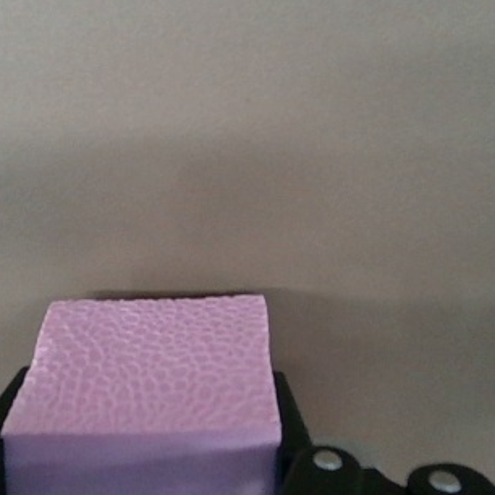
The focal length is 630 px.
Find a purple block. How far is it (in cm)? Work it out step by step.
Location: (141, 431)
Endpoints: (4, 430), (279, 430)
Apparent span = 279 - 4 = 275 px
Real span ≈ 5.5 cm
Depth = focal length × real span / apparent span = 630 × 5.5 / 275 = 12.6 cm
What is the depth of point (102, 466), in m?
0.125
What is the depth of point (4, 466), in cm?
12.5
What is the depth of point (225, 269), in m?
0.169
